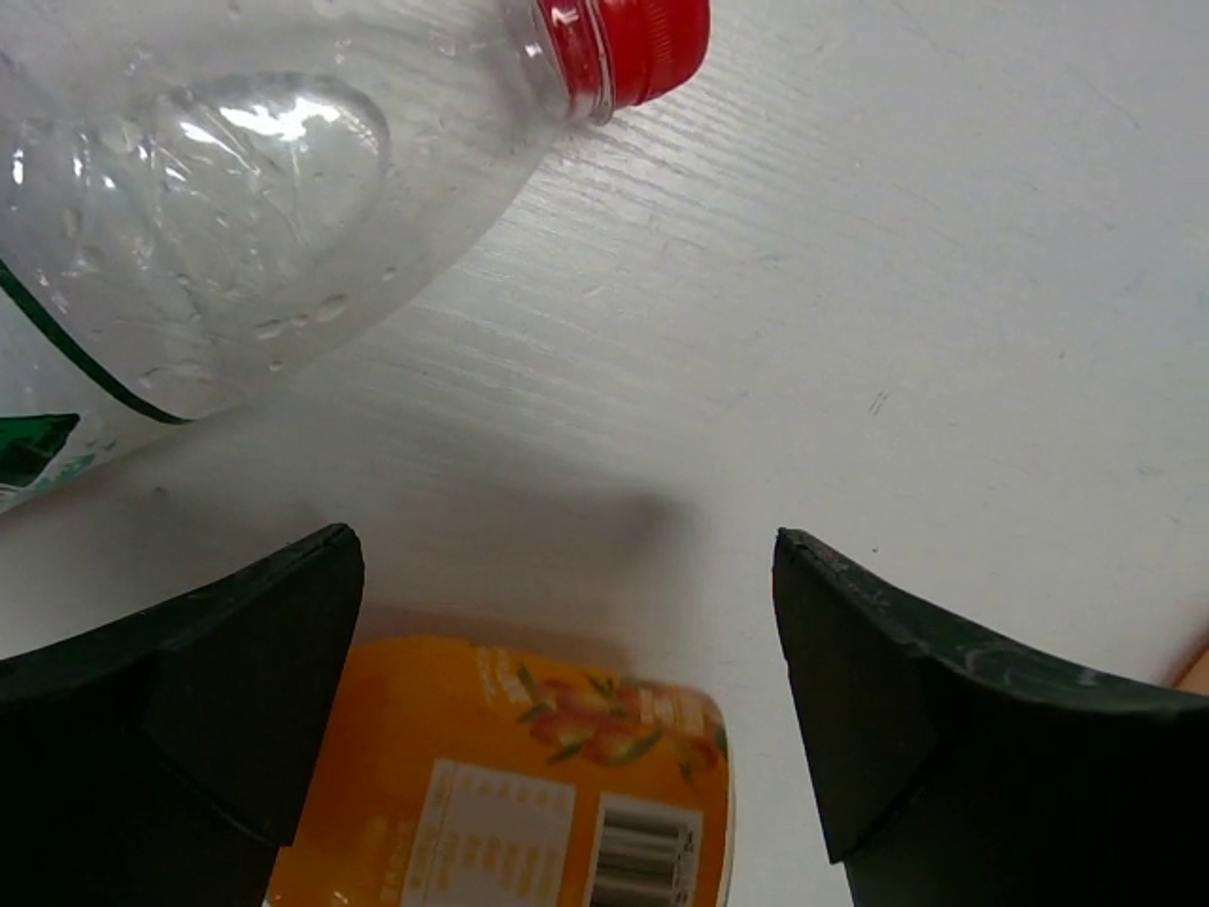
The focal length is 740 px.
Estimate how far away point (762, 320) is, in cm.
17.7
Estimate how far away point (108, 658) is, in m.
0.081
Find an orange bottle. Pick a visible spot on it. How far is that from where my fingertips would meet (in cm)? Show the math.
Where the fingertips would meet: pixel (563, 544), depth ≈ 14.9 cm
Orange bottle: pixel (488, 775), depth ≈ 12.1 cm
Ahead = object depth - fingertip depth = 12.1 - 14.9 = -2.8 cm
Right of the fingertips ≈ -1.1 cm
Down from the fingertips ≈ 3.5 cm
Straight-line distance = √(ahead² + right² + down²) = √((-2.8)² + (-1.1)² + 3.5²) = 4.6 cm
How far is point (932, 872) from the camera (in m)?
0.080
